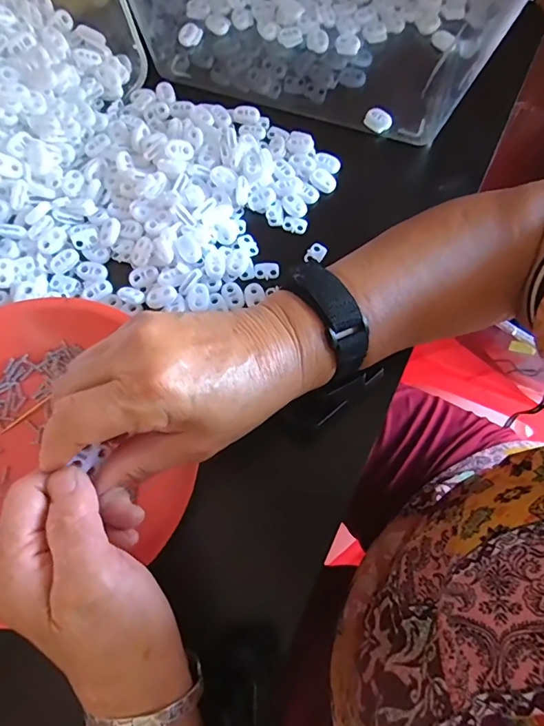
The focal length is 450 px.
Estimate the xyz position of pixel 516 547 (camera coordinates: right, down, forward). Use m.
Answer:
(0.131, 0.099, 0.241)

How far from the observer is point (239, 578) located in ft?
1.11

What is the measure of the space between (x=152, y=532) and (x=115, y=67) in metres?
0.36

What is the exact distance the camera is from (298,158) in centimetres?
36.8

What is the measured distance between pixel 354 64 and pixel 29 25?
262mm

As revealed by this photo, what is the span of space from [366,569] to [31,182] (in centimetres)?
42.9

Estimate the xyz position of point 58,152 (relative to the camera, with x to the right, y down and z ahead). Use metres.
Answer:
(-0.164, -0.162, 0.347)

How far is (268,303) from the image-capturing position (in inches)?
10.02

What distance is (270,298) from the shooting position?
0.26 m

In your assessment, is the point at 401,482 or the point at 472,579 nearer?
the point at 472,579

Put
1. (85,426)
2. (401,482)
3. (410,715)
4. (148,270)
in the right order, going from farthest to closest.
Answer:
1. (401,482)
2. (148,270)
3. (410,715)
4. (85,426)

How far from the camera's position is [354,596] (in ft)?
1.34

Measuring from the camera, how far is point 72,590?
0.18 m

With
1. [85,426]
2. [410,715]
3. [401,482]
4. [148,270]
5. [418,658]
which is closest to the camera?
[85,426]

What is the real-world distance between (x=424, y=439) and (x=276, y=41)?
0.41 m

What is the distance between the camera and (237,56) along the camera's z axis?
38.6cm

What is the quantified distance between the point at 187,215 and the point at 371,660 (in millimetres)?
347

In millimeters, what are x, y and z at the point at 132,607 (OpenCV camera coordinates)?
(-59, 103, 190)

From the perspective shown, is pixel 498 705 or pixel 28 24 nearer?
pixel 498 705

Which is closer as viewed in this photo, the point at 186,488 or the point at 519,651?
the point at 519,651

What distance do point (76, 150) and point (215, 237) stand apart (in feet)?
0.43

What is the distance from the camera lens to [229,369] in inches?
8.37

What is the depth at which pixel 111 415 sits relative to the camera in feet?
0.63
